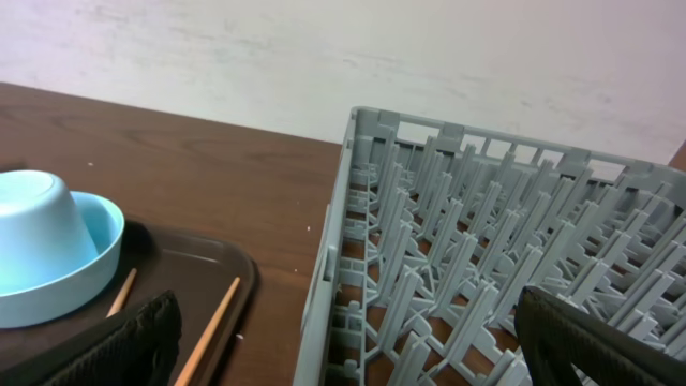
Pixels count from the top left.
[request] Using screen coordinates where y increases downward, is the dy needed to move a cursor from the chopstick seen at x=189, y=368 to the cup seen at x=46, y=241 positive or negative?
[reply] Negative
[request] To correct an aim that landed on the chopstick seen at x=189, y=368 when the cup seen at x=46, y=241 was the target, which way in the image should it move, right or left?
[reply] Left
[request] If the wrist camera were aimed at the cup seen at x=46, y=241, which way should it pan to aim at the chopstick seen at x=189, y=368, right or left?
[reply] Right
